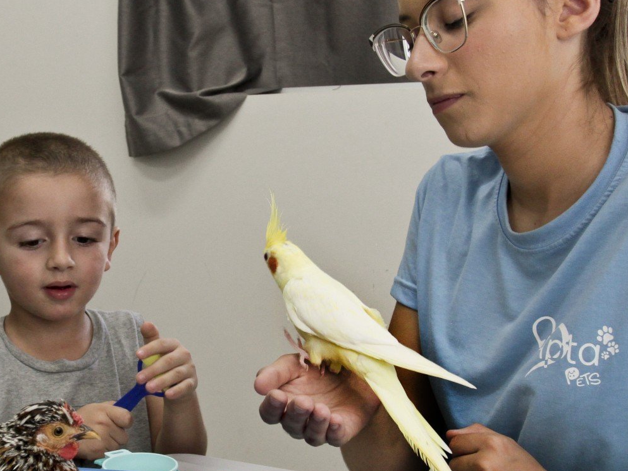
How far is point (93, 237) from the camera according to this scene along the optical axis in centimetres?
159

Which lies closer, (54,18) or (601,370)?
(601,370)

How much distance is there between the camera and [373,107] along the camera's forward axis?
243 centimetres

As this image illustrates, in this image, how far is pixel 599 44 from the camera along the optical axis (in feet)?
4.28

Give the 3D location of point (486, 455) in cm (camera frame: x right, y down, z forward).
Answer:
(20, 25, 103)

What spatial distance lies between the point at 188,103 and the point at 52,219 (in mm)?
1197

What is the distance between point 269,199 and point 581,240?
59.0 inches

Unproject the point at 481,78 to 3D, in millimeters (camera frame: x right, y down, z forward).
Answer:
(208, -196, 1158)

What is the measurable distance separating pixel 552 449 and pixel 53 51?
7.94ft

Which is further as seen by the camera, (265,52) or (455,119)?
(265,52)

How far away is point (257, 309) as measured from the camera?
2674 mm

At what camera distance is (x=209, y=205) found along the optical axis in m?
2.76

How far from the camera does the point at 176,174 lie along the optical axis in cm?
281

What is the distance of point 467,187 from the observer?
55.2 inches

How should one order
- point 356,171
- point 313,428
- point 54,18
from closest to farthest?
point 313,428 < point 356,171 < point 54,18

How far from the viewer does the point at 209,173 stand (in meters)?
2.75

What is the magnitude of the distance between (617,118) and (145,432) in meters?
0.99

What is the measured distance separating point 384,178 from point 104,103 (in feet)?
3.52

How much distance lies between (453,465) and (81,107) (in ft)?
7.49

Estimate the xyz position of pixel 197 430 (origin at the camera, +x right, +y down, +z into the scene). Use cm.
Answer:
(-21, 34, 154)

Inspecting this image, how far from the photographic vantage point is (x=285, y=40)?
8.41 ft

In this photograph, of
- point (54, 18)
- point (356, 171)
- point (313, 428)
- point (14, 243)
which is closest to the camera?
point (313, 428)

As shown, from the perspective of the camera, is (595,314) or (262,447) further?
(262,447)
